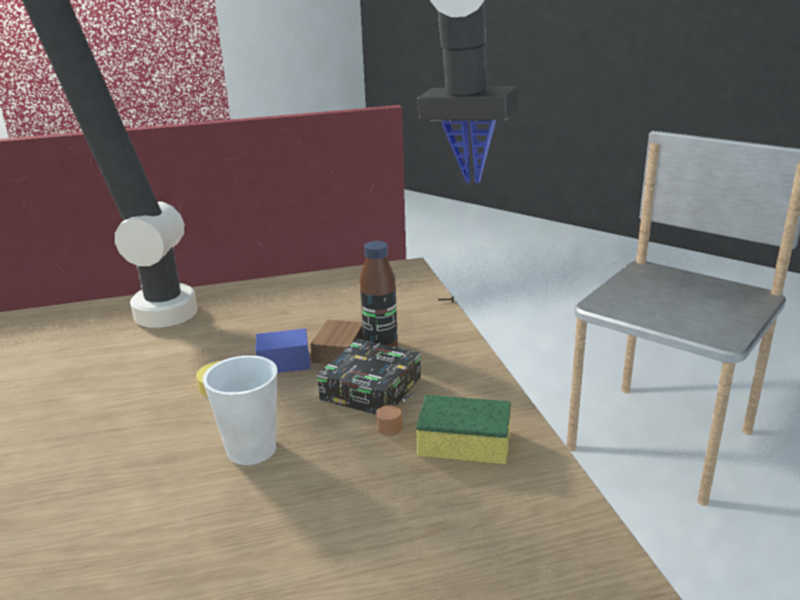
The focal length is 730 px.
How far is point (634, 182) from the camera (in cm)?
351.0
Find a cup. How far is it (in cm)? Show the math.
Location: (245, 409)
Endpoints: (239, 356), (239, 463)
Span in the image = 463 − 356 = 107 px
Physical span ≈ 11.5 cm
Depth = focal length × physical span ÷ span in the image = 730 × 11.5 ÷ 107 = 78.5 cm
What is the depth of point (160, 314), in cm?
106.9
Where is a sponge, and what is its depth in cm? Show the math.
Location: (464, 429)
Endpoints: (417, 424), (509, 432)
Span in the image = √((509 − 417)² + (432 − 424)²) = 92 px
Physical span ≈ 9.6 cm
Depth = focal length × physical span ÷ span in the image = 730 × 9.6 ÷ 92 = 76.2 cm
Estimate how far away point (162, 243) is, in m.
1.024
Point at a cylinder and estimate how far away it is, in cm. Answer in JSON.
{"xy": [389, 420], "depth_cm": 81.8}
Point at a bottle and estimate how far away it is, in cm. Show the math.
Location: (378, 296)
Endpoints: (360, 295), (395, 294)
Span in the image = √((395 − 360)² + (295 − 294)²) = 35 px
Physical span ≈ 4.6 cm
Depth = focal length × physical span ÷ span in the image = 730 × 4.6 ÷ 35 = 95.9 cm
